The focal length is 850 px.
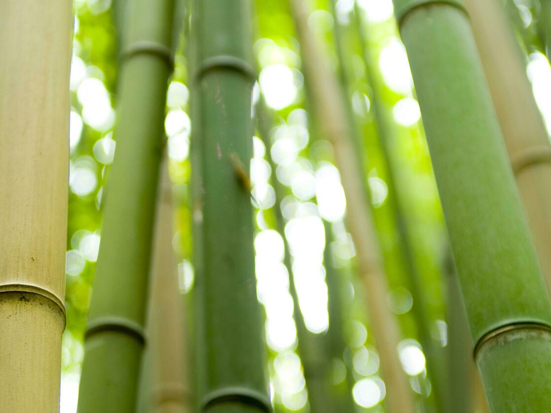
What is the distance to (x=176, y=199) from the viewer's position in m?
3.89

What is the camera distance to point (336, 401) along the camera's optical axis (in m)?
3.55

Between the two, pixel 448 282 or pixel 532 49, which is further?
pixel 532 49

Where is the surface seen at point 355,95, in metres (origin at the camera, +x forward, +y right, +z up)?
(4.90, 0.46, 0.64)

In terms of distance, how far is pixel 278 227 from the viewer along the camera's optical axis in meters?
3.16

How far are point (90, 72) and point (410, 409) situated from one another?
101 inches

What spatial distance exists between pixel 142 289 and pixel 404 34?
2.20 feet

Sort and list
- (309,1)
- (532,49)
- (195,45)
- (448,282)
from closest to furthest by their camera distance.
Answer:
1. (195,45)
2. (448,282)
3. (532,49)
4. (309,1)

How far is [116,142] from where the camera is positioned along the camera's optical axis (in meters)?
1.76

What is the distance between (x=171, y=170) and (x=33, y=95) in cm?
275

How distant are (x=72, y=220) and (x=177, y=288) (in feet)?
4.96

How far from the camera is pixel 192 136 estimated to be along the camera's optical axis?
2.60 meters

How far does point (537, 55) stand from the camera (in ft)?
12.1

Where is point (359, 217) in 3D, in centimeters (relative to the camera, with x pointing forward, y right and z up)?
(311, 31, -4)

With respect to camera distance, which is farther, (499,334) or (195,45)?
(195,45)

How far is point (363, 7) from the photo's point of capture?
15.5ft

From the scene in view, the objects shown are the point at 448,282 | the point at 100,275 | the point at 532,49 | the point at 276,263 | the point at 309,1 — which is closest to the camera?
the point at 100,275

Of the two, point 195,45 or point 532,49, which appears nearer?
point 195,45

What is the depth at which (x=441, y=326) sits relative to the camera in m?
4.25

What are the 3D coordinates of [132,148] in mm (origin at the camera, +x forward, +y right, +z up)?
(1708, -288, 116)

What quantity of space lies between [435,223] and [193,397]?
2.08m

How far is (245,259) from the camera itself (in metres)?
1.64

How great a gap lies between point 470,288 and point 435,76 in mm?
378
